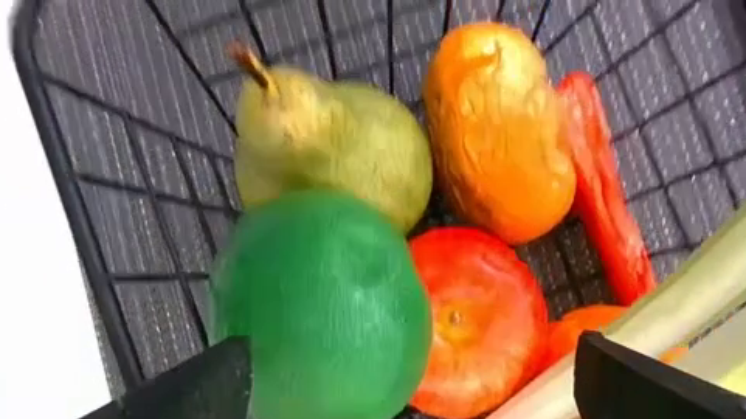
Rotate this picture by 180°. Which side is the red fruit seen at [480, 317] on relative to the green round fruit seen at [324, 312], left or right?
left
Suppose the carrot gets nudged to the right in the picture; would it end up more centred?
no
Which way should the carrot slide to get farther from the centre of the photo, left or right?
right
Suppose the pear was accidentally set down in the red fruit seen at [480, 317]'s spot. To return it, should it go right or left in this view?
left
